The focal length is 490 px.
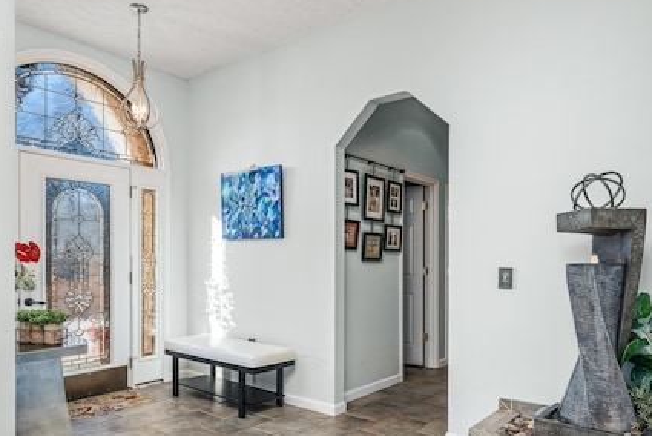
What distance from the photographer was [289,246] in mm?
4309

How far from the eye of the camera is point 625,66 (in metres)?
2.77

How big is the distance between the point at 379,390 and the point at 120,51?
3963 millimetres

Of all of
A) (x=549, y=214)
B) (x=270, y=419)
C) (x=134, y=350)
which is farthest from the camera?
(x=134, y=350)

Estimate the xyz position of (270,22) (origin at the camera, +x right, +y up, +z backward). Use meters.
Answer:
(-0.45, 1.56, -4.07)

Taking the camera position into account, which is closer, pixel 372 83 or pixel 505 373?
pixel 505 373

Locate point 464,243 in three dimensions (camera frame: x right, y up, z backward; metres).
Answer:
(0.91, -0.18, -3.28)

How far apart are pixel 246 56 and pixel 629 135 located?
10.8 feet

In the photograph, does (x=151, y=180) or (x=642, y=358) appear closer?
(x=642, y=358)

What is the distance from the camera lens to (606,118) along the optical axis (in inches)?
110

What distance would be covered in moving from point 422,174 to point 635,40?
2.79 metres

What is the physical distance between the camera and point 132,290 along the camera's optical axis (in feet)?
15.3

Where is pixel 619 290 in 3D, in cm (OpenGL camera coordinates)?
(136, -34, -230)

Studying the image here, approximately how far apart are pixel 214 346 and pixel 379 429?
1537 mm

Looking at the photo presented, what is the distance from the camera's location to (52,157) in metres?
4.16

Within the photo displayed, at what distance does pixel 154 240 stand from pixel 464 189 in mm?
3144

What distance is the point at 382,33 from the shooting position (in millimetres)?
3803

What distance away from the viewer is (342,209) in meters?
4.09

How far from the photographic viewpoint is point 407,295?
5630 mm

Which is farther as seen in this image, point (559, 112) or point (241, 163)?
point (241, 163)

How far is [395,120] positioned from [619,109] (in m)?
2.39

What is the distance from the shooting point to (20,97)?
4078 millimetres

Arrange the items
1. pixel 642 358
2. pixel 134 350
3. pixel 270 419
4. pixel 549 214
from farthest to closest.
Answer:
pixel 134 350, pixel 270 419, pixel 549 214, pixel 642 358
